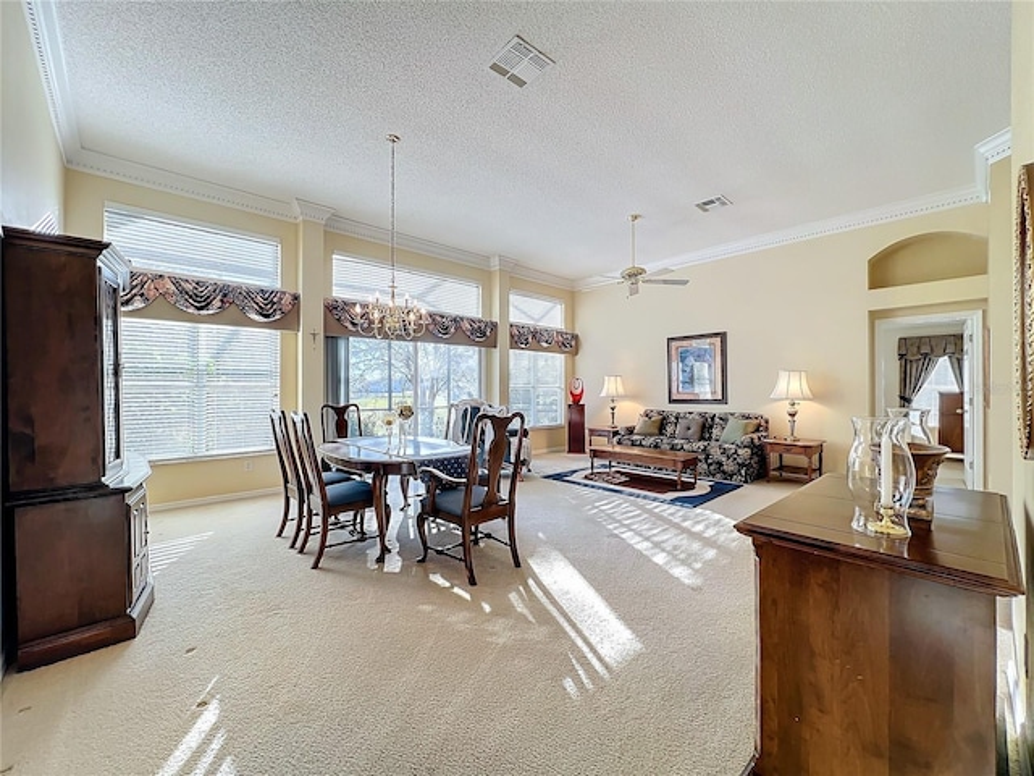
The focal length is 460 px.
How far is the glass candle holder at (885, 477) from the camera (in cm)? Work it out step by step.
Edge pixels: (882, 416), (882, 536)
Real size ≈ 33.6 cm
Apparent size = 536 − 416 = 120 px
Distance = focal length × real size / apparent size = 460 × 33.6 / 120 = 128.8 cm
